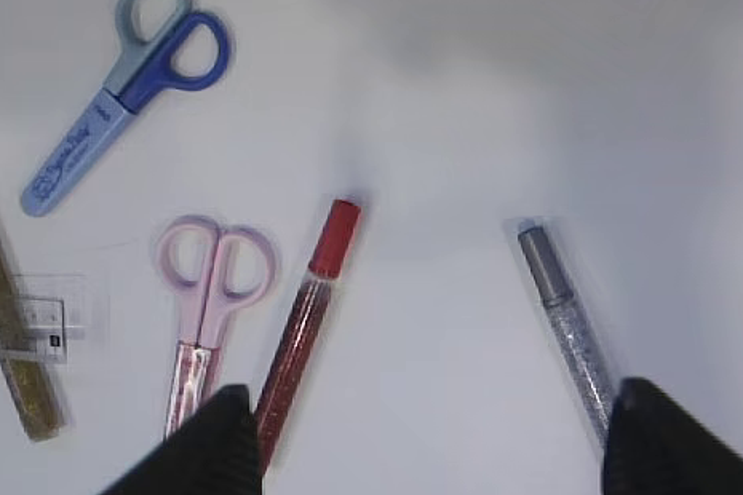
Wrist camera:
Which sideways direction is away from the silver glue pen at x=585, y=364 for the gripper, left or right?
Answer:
left
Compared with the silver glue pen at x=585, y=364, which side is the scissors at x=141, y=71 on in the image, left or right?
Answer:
left
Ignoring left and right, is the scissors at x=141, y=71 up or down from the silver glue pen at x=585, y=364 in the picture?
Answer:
up
